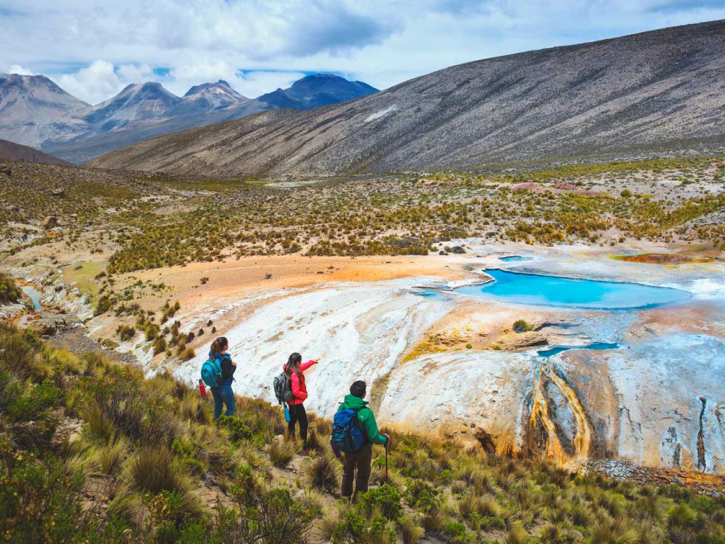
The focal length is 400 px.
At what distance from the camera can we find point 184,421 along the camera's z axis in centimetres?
631

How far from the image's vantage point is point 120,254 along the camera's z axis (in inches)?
1133

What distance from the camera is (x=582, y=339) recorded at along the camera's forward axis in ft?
38.2

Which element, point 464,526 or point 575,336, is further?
point 575,336

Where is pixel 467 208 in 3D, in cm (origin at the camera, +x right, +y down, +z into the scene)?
(918, -550, 3514)

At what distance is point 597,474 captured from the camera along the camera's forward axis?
811 centimetres

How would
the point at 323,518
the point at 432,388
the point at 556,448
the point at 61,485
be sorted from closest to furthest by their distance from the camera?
the point at 61,485 < the point at 323,518 < the point at 556,448 < the point at 432,388

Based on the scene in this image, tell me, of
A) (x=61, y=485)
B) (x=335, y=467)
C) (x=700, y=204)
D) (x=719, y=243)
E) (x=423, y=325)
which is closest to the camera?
(x=61, y=485)

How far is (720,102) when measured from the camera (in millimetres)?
73433

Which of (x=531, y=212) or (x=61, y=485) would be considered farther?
(x=531, y=212)

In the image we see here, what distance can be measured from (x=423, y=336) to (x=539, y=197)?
29161 mm

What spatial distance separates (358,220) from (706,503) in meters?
29.7

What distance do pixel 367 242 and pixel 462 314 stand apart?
14.3m

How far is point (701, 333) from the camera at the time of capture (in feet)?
36.7

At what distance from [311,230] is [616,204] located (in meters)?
25.4

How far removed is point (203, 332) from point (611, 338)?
44.7 feet

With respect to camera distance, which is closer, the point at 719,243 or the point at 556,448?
the point at 556,448

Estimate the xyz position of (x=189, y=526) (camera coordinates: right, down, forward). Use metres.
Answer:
(-1.59, 2.35, 3.72)

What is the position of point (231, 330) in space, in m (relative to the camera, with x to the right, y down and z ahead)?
(-4.87, 2.19, 15.06)

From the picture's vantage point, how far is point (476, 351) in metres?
11.8

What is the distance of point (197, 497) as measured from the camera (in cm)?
437

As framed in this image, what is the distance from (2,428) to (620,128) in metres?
96.2

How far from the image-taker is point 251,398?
10.6m
